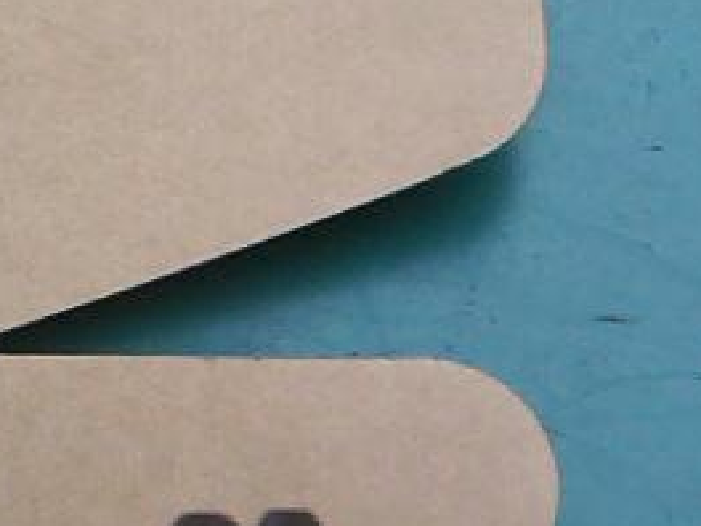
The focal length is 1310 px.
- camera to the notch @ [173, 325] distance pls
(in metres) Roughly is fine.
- 0.23 metres
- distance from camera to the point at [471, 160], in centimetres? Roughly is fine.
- 24 centimetres
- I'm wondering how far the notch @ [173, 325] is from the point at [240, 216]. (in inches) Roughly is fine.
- 1 inch
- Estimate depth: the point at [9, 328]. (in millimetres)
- 229 millimetres
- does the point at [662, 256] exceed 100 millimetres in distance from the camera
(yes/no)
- Yes
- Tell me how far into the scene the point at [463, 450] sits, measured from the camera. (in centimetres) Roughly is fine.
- 22 centimetres
